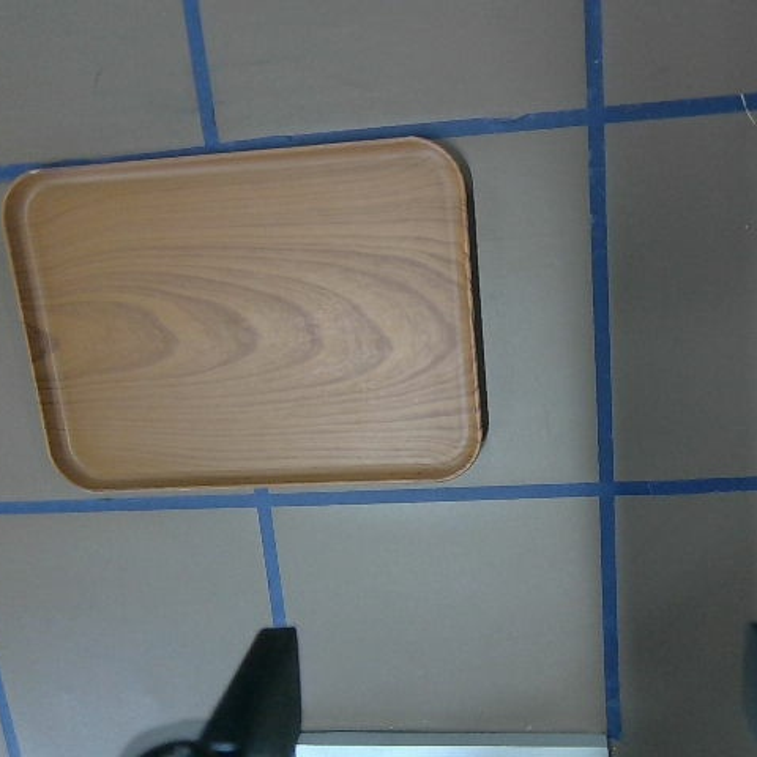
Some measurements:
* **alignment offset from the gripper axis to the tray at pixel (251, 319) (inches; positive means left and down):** 6, -2
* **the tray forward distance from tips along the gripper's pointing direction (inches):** 13
